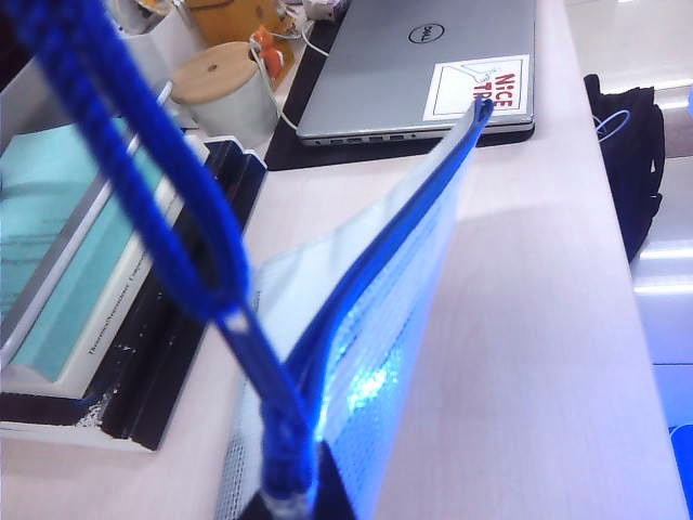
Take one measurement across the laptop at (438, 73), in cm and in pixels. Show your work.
True size ≈ 22.6 cm
Edge pixels: (321, 73), (534, 73)
Apparent size = 534 - 321 = 213 px
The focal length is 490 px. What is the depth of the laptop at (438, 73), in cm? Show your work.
Distance = focal length * true size / apparent size = 490 * 22.6 / 213 = 52.0 cm
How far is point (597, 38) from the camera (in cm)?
122.4
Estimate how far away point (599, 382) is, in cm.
29.6
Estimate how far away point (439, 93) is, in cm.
47.3
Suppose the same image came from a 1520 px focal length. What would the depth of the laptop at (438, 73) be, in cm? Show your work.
Distance = focal length * true size / apparent size = 1520 * 22.6 / 213 = 161.3 cm
